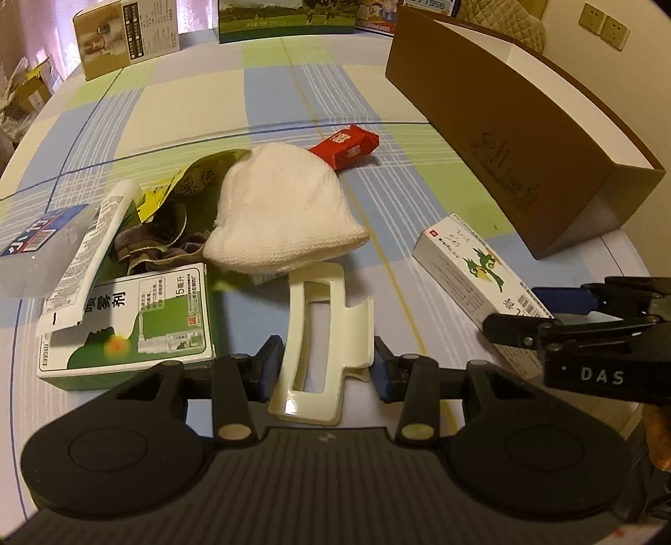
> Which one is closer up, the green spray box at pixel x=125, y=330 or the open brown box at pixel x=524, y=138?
The green spray box is closer.
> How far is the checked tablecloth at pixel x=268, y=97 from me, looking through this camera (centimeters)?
Maybe 32.3 centimetres.
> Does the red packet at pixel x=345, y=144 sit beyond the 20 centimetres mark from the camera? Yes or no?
Yes.
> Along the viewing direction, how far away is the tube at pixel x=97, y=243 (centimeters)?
Somewhere near 14.9 centimetres.
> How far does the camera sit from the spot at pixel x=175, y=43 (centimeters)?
The spot at pixel x=175, y=43 sits about 38.9 centimetres away.
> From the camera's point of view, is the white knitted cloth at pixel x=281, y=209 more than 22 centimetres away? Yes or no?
No.
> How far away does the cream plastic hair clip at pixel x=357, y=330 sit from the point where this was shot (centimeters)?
15.2 centimetres, roughly.
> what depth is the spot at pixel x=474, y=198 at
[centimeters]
Looks like 26.5 centimetres.
